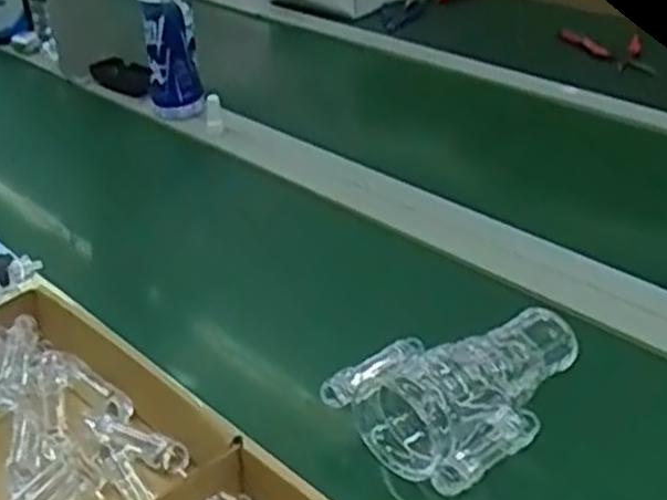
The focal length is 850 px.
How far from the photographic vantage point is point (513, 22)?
1429mm

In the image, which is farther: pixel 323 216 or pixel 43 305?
pixel 323 216

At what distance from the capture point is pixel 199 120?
3.860 feet

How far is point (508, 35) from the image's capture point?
1.43 metres

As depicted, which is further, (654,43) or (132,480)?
(654,43)

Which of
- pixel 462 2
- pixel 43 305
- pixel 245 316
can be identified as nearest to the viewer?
pixel 43 305

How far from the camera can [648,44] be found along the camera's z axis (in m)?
1.32

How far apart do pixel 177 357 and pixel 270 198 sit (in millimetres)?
525

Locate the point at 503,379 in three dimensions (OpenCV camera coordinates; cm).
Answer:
(12.2, 9.4, 62.5)

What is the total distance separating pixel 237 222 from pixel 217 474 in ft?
3.96

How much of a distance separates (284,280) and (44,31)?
0.73 m

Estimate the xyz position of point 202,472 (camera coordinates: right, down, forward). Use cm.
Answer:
(-8.3, 14.2, 53.3)

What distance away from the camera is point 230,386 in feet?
6.73

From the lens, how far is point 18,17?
147.7cm

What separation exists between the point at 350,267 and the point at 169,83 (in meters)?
0.74

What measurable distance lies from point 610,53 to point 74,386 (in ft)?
3.10

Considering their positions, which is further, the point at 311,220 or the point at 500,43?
the point at 311,220

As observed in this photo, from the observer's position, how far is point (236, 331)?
1.94 m

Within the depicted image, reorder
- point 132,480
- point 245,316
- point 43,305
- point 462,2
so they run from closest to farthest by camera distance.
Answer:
point 132,480 < point 43,305 < point 462,2 < point 245,316

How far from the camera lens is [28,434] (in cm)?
60.8

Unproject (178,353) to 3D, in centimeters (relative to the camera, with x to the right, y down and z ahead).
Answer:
(-35.8, 23.9, 194.3)

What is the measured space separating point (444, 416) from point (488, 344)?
7.4cm

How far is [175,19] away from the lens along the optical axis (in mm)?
1106
